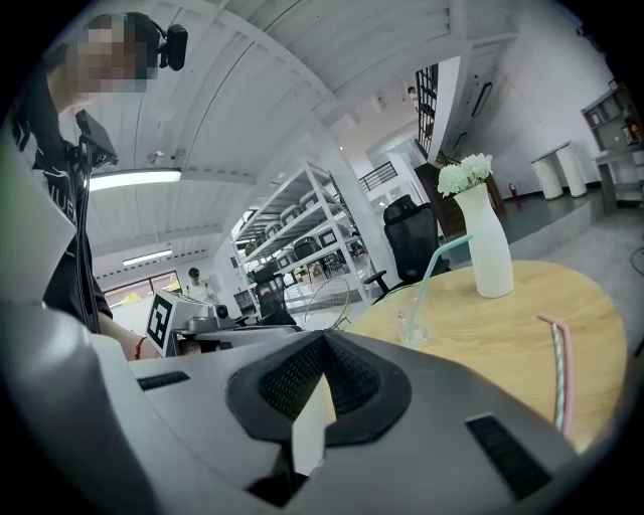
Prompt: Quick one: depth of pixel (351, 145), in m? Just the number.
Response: 5.795

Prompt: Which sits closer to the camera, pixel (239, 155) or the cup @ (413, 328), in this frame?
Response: cup @ (413, 328)

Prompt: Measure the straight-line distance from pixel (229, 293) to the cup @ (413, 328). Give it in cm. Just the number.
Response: 558.9

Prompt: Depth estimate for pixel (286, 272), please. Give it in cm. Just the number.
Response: 193.2

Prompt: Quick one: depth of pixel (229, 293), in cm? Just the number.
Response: 459.1

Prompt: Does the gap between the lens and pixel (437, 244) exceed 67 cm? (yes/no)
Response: yes

